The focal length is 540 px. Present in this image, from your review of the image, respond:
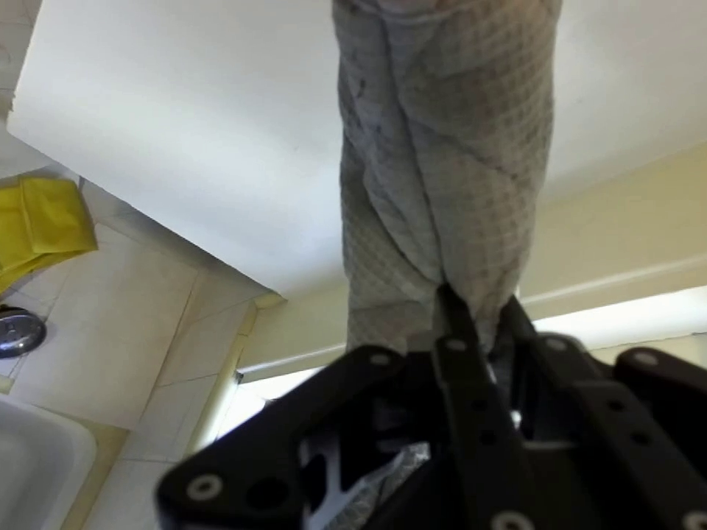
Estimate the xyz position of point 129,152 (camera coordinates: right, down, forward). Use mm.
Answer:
(-195, -99, 481)

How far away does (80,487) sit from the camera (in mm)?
790

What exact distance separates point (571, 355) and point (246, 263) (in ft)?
1.67

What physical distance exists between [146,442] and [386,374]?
0.76 metres

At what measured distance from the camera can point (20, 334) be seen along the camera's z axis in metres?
0.75

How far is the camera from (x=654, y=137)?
1.014ft

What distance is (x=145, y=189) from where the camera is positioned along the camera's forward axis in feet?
1.74

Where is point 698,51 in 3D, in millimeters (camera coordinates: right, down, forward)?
(173, -107, 264)

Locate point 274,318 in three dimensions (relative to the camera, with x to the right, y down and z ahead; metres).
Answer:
(-0.096, 0.065, 0.660)

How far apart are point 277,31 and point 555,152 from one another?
189mm

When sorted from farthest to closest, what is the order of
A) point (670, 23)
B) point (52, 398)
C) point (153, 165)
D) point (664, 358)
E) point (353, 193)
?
point (52, 398) > point (153, 165) > point (670, 23) > point (353, 193) > point (664, 358)

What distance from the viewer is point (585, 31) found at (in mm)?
273

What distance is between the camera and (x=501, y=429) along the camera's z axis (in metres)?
0.09

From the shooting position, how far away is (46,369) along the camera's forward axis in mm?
782

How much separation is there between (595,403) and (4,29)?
3.364 feet

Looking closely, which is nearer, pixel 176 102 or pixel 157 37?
pixel 157 37

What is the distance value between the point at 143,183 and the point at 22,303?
39.9 centimetres

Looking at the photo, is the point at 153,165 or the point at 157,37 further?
the point at 153,165

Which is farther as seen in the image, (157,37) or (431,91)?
(157,37)

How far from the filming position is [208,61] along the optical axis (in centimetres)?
36.3

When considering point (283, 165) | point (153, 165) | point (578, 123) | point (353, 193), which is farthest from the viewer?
point (153, 165)

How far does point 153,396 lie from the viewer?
84.4 centimetres

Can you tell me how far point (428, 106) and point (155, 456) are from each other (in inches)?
27.97
